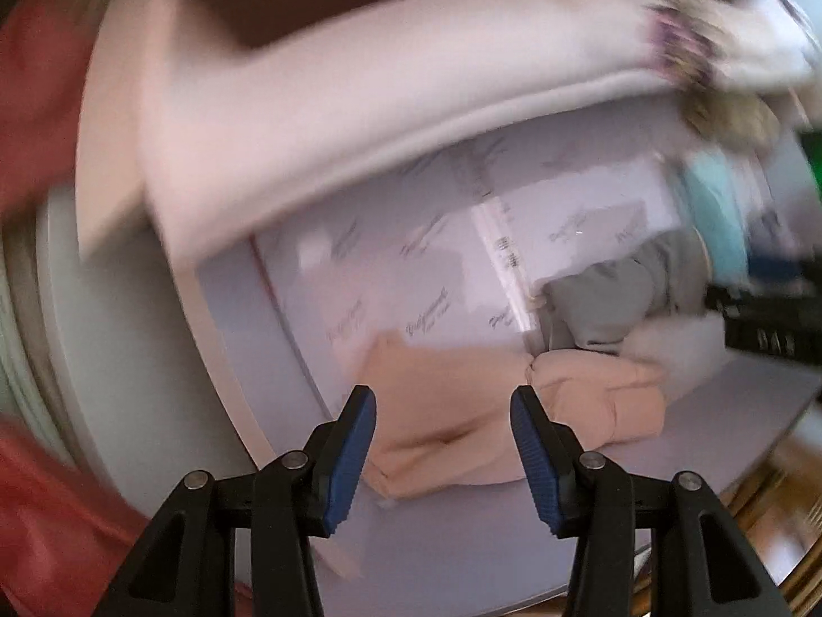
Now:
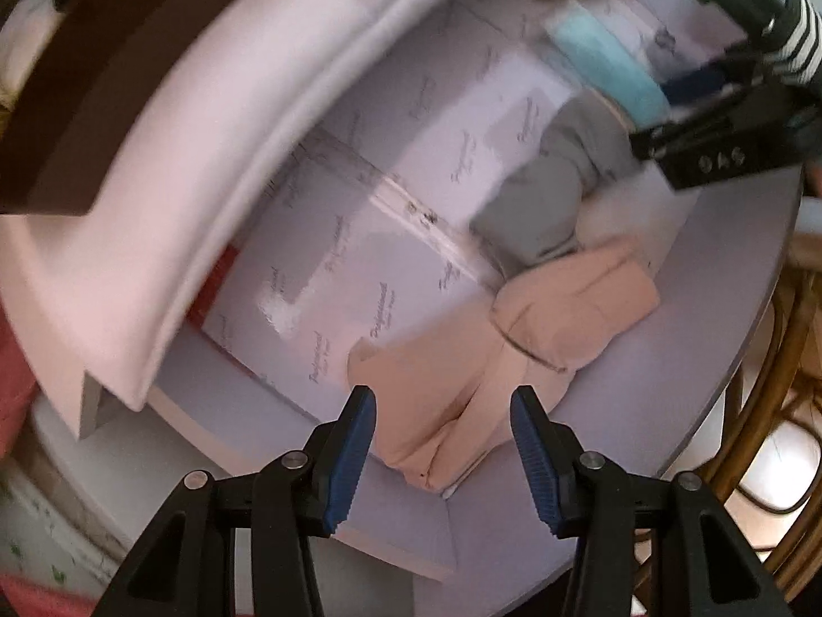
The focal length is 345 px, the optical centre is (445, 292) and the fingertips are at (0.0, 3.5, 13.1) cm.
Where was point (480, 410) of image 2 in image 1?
[471, 448]
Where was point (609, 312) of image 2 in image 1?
[620, 419]
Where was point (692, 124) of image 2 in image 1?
[765, 301]
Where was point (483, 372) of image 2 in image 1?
[493, 416]
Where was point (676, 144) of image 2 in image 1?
[746, 310]
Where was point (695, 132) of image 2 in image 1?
[766, 309]
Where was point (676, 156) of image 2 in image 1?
[742, 320]
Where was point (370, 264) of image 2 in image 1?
[442, 269]
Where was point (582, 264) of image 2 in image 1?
[620, 368]
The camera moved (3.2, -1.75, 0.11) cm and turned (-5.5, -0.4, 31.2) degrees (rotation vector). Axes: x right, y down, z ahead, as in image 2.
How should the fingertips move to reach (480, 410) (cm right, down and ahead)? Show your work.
Same point in image 1: (471, 448)
Lens distortion: too large to triangulate
Depth by eye ≈ 19.5 cm
Right of the camera ≈ 2.1 cm
Down from the camera ≈ 6.9 cm
From the fingertips = (right, down, depth) − fingertips = (2.1, 6.9, 19.5) − (0.0, 3.5, 13.1) = (2.1, 3.4, 6.4) cm
Would closing now pinch that exact spot? no
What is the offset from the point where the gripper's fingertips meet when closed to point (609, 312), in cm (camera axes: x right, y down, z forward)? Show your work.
Same point in image 1: (620, 419)
Lens distortion: too large to triangulate
Depth by eye ≈ 18.8 cm
Right of the camera ≈ 9.7 cm
Down from the camera ≈ 1.2 cm
From the fingertips = (right, down, depth) − fingertips = (9.7, 1.2, 18.8) − (0.0, 3.5, 13.1) = (9.7, -2.3, 5.7) cm
Would closing now pinch that exact spot? no
